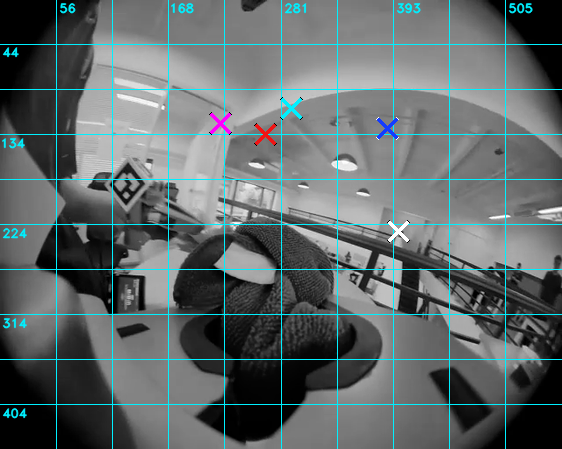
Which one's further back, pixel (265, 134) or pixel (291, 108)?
pixel (265, 134)

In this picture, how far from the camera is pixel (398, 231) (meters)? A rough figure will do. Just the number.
4.8

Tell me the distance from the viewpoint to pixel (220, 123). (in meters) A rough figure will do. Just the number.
1.6

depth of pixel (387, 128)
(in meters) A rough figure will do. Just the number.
2.4

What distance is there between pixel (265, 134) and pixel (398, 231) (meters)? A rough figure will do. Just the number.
6.7

